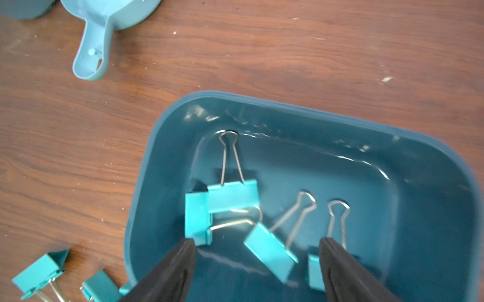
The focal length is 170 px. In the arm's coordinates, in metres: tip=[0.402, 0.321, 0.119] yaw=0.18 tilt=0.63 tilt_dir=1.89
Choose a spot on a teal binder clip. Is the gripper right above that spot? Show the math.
Teal binder clip: at (268, 248)
Spot straight below the gripper: (258, 215)
Gap right in the picture ≈ 0.009 m
Gap up in the picture ≈ -0.026 m
Picture right, in the arm's axes = (cos(yaw), sin(yaw)) = (cos(0.18), sin(0.18)) = (0.984, 0.179)
Picture up, in the arm's axes = (-sin(yaw), cos(yaw)) = (-0.179, 0.984)
Move = gap right · picture right + gap up · picture up = 0.009 · (0.984, 0.179) + (-0.026) · (-0.179, 0.984) = (0.014, -0.024) m
New position = tip + move = (0.402, 0.321) + (0.014, -0.024) = (0.416, 0.297) m
Distance to move = √(0.014² + (-0.024)²) = 0.028 m
Lined up (within 0.02 m)? 0.028 ≥ 0.02, so no
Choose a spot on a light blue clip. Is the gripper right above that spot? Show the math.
Light blue clip: at (236, 195)
Spot straight below the gripper: (258, 215)
Gap right in the picture ≈ -0.024 m
Gap up in the picture ≈ 0.022 m
Picture right, in the arm's axes = (cos(yaw), sin(yaw)) = (cos(0.18), sin(0.18)) = (0.984, 0.179)
Picture up, in the arm's axes = (-sin(yaw), cos(yaw)) = (-0.179, 0.984)
Move = gap right · picture right + gap up · picture up = -0.024 · (0.984, 0.179) + 0.022 · (-0.179, 0.984) = (-0.028, 0.017) m
New position = tip + move = (0.402, 0.321) + (-0.028, 0.017) = (0.374, 0.338) m
Distance to move = √((-0.028)² + 0.017²) = 0.033 m
Lined up (within 0.02 m)? 0.033 ≥ 0.02, so no
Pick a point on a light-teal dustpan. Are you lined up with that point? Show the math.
Light-teal dustpan: at (99, 19)
Spot straight below the gripper: (258, 215)
Gap right in the picture ≈ -0.207 m
Gap up in the picture ≈ 0.231 m
Picture right, in the arm's axes = (cos(yaw), sin(yaw)) = (cos(0.18), sin(0.18)) = (0.984, 0.179)
Picture up, in the arm's axes = (-sin(yaw), cos(yaw)) = (-0.179, 0.984)
Move = gap right · picture right + gap up · picture up = -0.207 · (0.984, 0.179) + 0.231 · (-0.179, 0.984) = (-0.245, 0.190) m
New position = tip + move = (0.402, 0.321) + (-0.245, 0.190) = (0.157, 0.511) m
Distance to move = √((-0.245)² + 0.190²) = 0.310 m
Lined up (within 0.02 m)? 0.310 ≥ 0.02, so no
